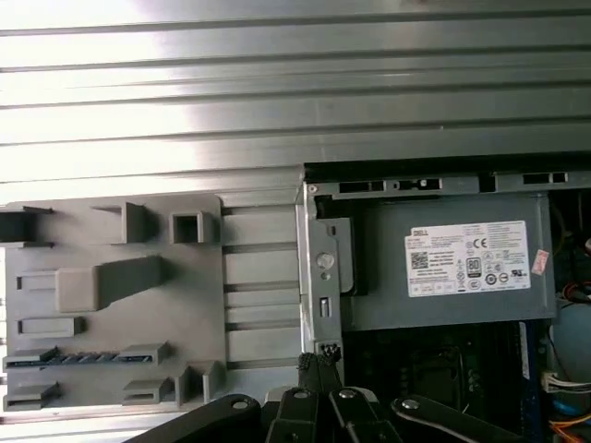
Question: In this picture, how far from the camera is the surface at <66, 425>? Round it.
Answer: ~37 centimeters.

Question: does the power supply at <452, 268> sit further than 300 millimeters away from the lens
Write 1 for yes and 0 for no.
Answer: 0

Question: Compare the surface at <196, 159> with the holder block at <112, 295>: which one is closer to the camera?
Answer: The holder block at <112, 295>.

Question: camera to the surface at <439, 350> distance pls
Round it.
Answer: ~36 centimeters.

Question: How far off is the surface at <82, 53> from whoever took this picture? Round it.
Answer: ~38 centimeters.

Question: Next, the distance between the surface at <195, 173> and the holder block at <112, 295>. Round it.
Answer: ~16 centimeters.

